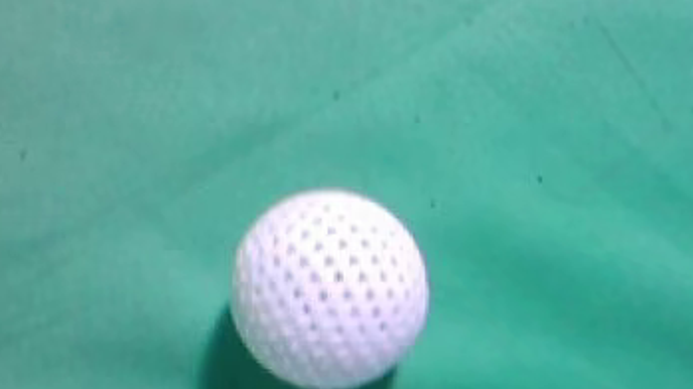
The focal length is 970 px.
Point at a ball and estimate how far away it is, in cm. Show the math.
Pixel: (330, 280)
Edges: (258, 361), (398, 220)
Span in the image = sqrt((398 - 258)^2 + (361 - 220)^2) = 199 px
True span: about 3.9 cm
Depth = focal length * true span / span in the image = 970 * 3.9 / 199 = 19.0 cm
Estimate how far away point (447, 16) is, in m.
0.23
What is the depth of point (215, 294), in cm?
21.8
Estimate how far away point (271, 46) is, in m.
0.22
